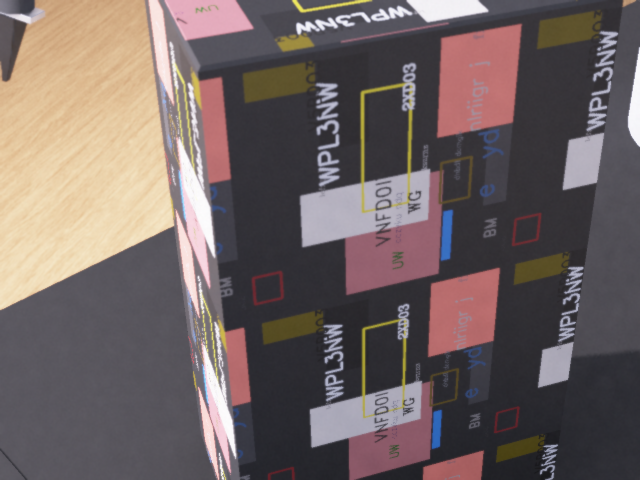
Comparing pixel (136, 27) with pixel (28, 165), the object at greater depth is pixel (136, 27).
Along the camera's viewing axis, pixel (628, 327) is 0.385 m out.
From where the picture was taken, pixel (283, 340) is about 0.256 m away.
